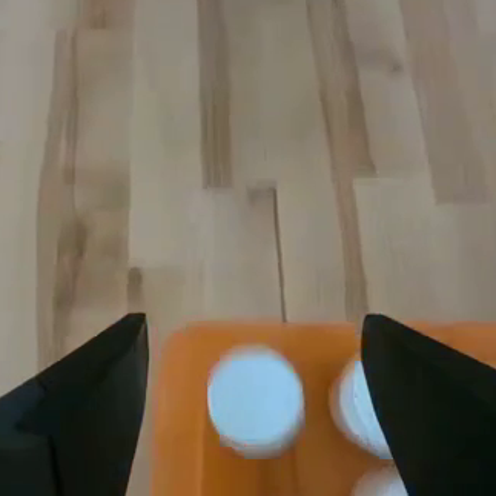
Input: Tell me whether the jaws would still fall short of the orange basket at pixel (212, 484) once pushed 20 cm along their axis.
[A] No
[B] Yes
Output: A
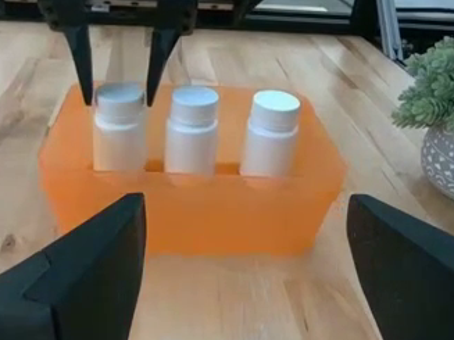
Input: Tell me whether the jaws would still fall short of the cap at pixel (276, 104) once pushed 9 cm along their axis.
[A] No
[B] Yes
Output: B
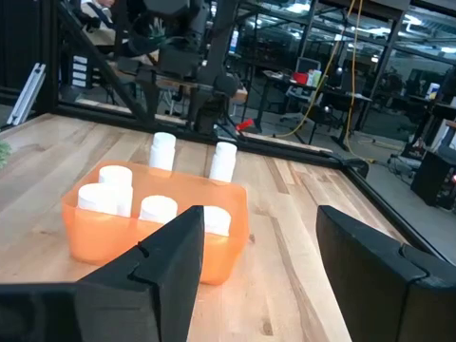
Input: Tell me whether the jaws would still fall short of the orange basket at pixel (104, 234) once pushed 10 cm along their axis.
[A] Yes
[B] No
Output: A
